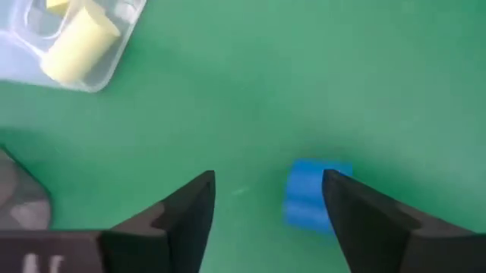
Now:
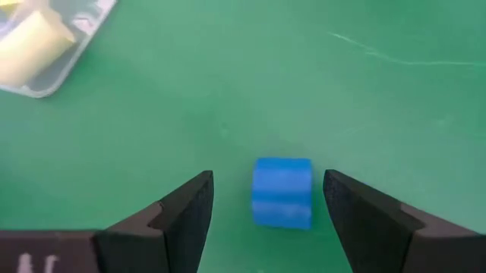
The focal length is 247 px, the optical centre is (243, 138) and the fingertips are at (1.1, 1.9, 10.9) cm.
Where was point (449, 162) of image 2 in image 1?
out of view
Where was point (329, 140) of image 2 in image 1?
[387, 130]
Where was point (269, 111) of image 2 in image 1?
[320, 98]
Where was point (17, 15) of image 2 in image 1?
[67, 17]
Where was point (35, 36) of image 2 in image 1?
[82, 36]
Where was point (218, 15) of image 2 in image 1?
out of view
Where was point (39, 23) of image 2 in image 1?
[86, 21]
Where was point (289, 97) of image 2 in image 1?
[343, 82]
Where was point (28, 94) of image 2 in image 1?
[84, 90]
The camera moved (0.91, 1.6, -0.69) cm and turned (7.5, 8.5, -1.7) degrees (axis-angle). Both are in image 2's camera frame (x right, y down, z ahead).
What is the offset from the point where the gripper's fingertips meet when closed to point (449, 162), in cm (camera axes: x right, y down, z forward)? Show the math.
In image 1: out of view, so can't triangulate
Estimated depth ≈ 12.9 cm
Right of the camera = (x - centre x) × depth / focal length = (449 - 243) × 12.9 / 247 = 10.8 cm
Down from the camera = (y - centre y) × depth / focal length = (162 - 138) × 12.9 / 247 = 1.3 cm
From the fingertips = (right, down, depth) - fingertips = (10.8, 1.3, 12.9) - (1.1, 1.9, 10.9) = (9.7, -0.6, 2.0) cm
If I closed now, would that point be between the fingertips? no
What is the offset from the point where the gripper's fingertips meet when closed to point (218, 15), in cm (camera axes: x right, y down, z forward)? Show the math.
In image 1: out of view, so can't triangulate
Estimated depth ≈ 17.9 cm
Right of the camera = (x - centre x) × depth / focal length = (218 - 243) × 17.9 / 247 = -1.8 cm
Down from the camera = (y - centre y) × depth / focal length = (15 - 138) × 17.9 / 247 = -8.9 cm
From the fingertips = (right, down, depth) - fingertips = (-1.8, -8.9, 17.9) - (1.1, 1.9, 10.9) = (-2.9, -10.8, 7.0) cm
If I closed now, would that point be between the fingertips? no
